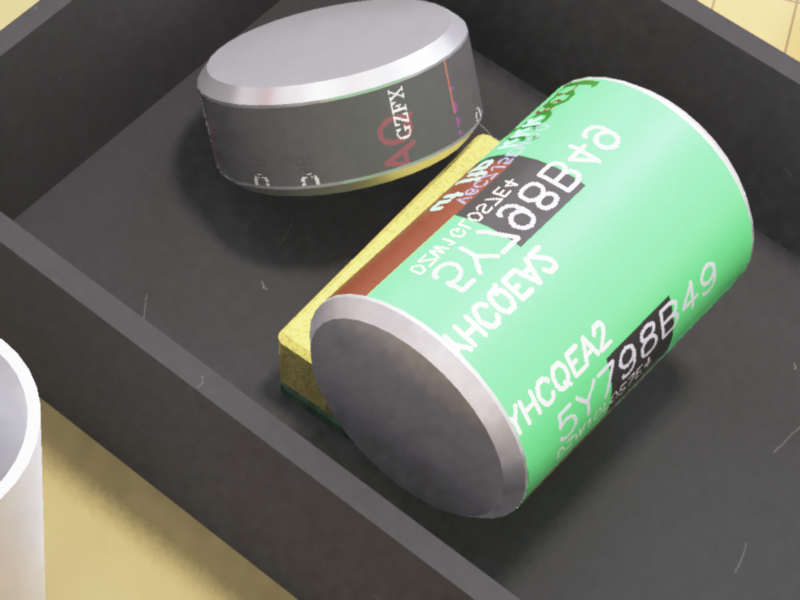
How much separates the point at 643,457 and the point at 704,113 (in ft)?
0.363

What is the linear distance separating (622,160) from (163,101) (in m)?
0.202

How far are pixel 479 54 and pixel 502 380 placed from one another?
22.1cm

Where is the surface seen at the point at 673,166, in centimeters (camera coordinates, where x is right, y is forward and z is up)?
(7.3, 58.9, 3.6)

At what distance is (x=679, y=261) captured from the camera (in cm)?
58.6

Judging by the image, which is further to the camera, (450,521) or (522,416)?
(450,521)

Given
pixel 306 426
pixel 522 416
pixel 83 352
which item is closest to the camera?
pixel 522 416

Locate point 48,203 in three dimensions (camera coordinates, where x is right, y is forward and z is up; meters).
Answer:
(-0.112, 0.705, 0.031)

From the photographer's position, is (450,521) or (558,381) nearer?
(558,381)

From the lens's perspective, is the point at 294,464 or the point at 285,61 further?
the point at 285,61

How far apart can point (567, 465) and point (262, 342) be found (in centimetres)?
10.1

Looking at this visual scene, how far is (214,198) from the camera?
708mm

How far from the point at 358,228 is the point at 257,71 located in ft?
0.214

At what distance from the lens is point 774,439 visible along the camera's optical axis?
0.660 meters

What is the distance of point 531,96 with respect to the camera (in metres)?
0.736

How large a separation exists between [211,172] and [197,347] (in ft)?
0.224

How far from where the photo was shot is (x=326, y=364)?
58.9cm

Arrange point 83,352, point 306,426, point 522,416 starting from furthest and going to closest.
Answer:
point 306,426
point 83,352
point 522,416

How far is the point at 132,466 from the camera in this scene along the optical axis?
0.650 m

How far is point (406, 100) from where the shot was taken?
2.133 ft

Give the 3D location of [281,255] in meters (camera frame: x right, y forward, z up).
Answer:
(-0.037, 0.695, 0.014)

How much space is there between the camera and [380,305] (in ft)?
1.827

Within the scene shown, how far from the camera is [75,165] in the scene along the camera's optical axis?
28.05 inches
